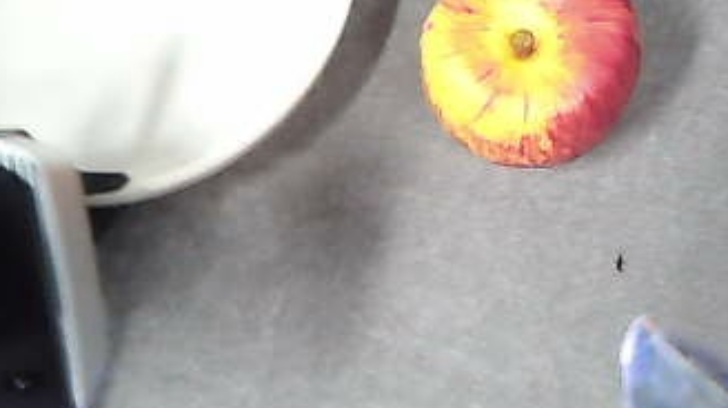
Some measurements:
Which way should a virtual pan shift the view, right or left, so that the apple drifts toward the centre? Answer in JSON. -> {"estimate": "right"}
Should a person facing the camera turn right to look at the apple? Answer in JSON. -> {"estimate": "no"}
